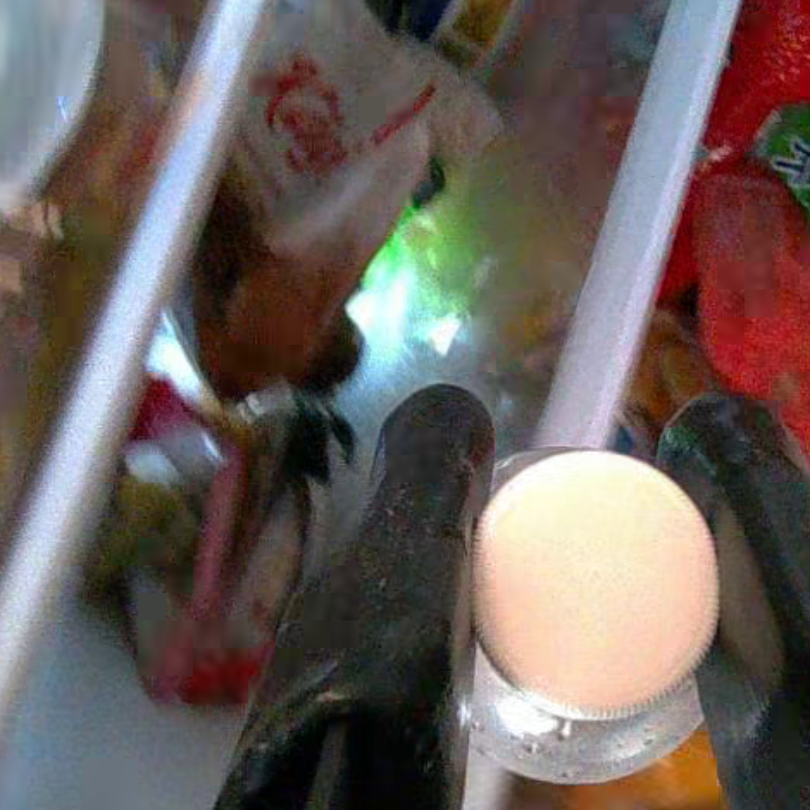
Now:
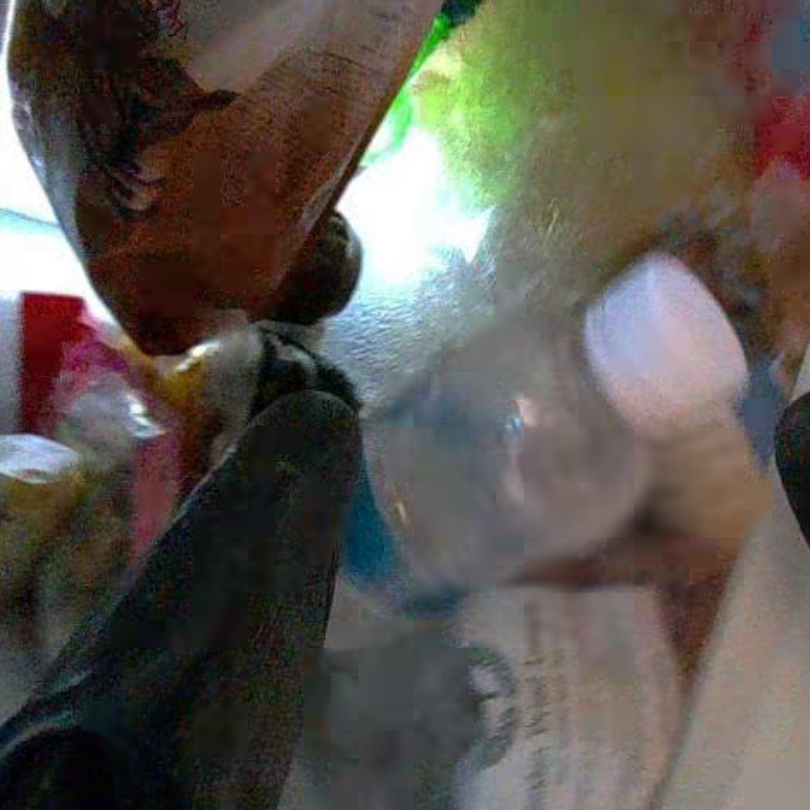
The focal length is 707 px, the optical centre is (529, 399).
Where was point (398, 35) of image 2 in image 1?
[384, 210]
